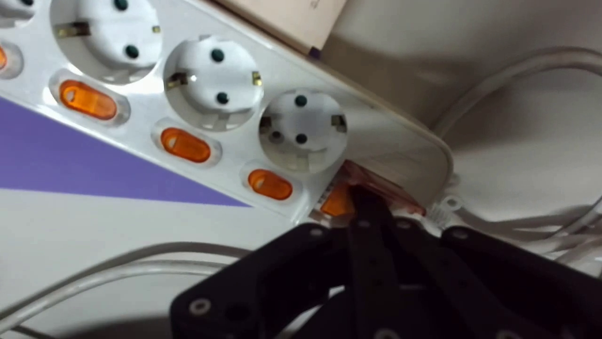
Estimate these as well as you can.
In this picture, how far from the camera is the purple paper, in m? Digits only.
0.192
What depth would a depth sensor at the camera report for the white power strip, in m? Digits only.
0.156
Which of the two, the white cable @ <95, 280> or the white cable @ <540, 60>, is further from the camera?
white cable @ <95, 280>
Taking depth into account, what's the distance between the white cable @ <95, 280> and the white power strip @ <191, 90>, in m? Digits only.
0.148
